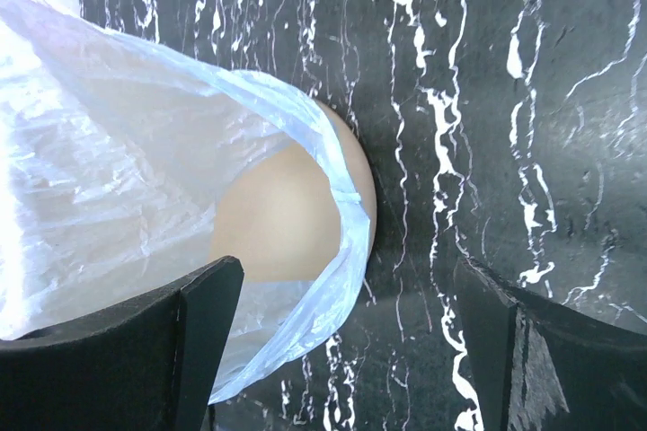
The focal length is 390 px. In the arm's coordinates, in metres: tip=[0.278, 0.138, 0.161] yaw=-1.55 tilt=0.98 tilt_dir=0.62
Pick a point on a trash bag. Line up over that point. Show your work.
Trash bag: pixel (109, 177)
Where the gripper would land: (494, 225)
Offset right in the image ≈ -0.064 m
Offset up in the image ≈ 0.033 m
Image right, in the arm's axes = (cos(yaw), sin(yaw)) = (cos(-1.55), sin(-1.55)) = (0.021, -1.000)
Image up, in the arm's axes = (-sin(yaw), cos(yaw)) = (1.000, 0.021)
Move = offset right × image right + offset up × image up = -0.064 × (0.021, -1.000) + 0.033 × (1.000, 0.021) = (0.032, 0.065) m
New position = tip + move = (0.278, 0.138) + (0.032, 0.065) = (0.310, 0.203) m
Distance to move = √(0.032² + 0.065²) = 0.072 m
Lined up before moving (within 0.02 m)? 0.072 ≥ 0.02, so no
